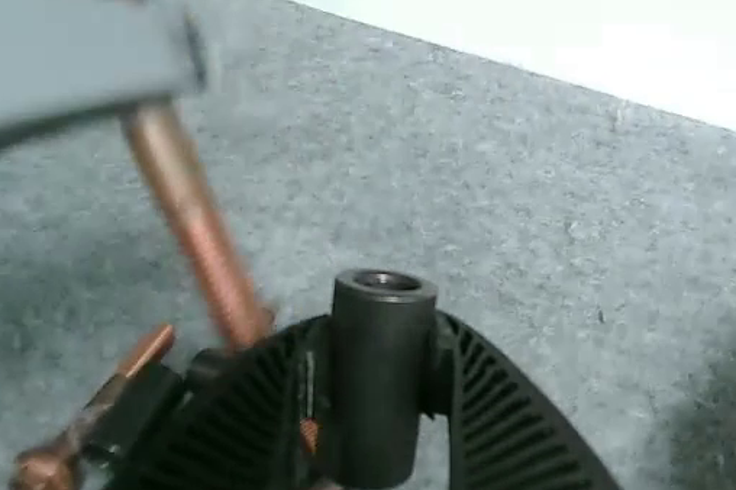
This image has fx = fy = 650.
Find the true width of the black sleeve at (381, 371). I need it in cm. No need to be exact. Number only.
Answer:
2
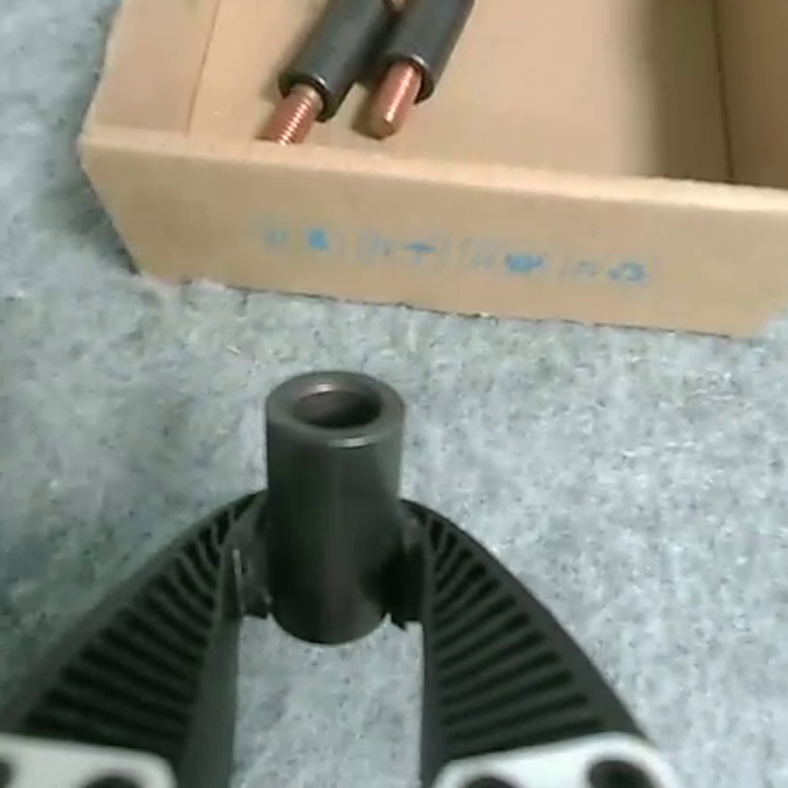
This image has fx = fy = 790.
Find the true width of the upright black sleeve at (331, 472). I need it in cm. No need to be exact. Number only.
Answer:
2
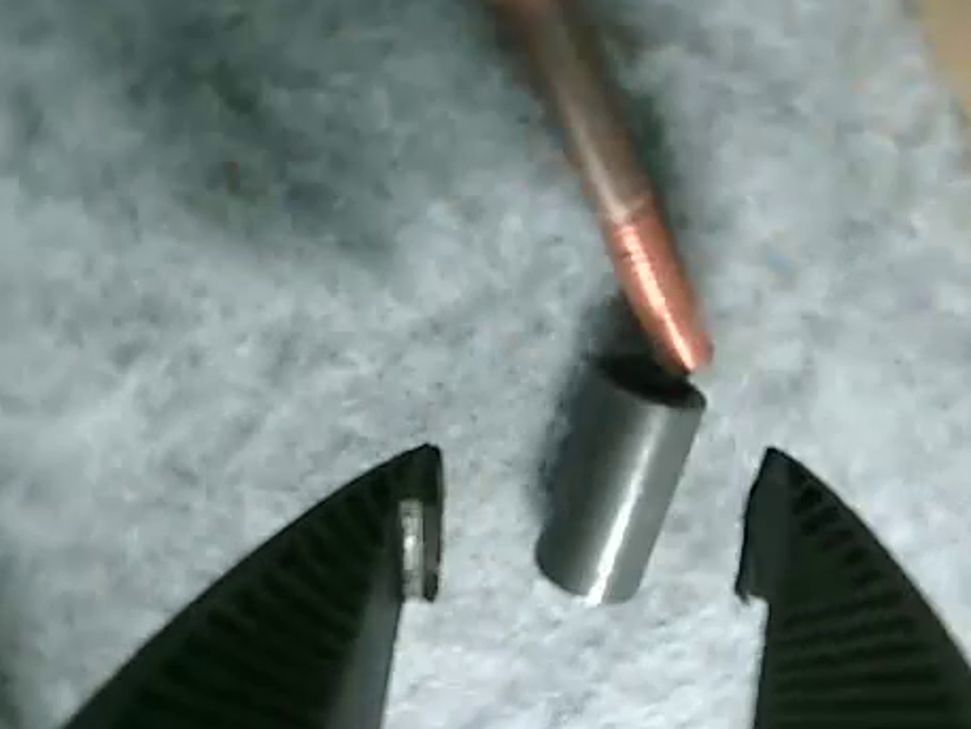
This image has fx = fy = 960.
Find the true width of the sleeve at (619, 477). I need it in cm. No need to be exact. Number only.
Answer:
2
